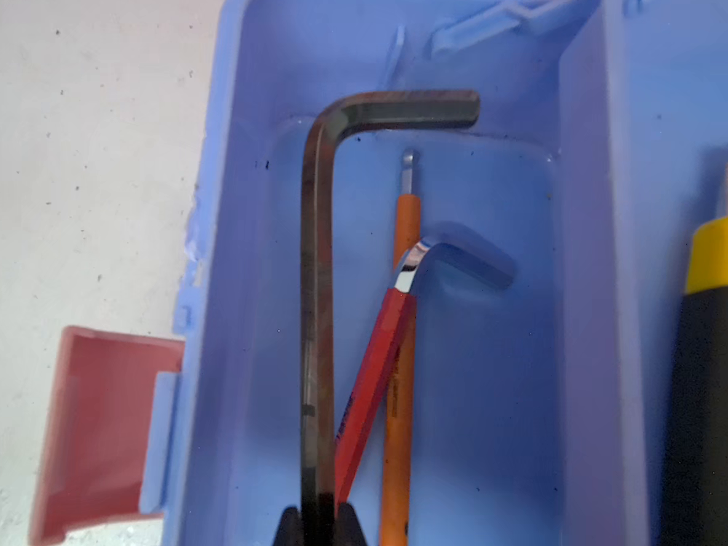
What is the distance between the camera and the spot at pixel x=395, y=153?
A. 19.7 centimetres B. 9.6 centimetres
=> A.
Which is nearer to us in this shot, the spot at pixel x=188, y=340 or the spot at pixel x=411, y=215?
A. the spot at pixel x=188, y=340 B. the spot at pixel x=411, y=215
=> A.
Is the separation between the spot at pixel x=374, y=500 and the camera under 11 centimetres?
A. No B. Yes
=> A.
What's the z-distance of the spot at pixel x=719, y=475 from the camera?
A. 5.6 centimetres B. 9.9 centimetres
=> B.
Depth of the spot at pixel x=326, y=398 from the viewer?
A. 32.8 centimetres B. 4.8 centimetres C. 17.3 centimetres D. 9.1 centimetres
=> D.
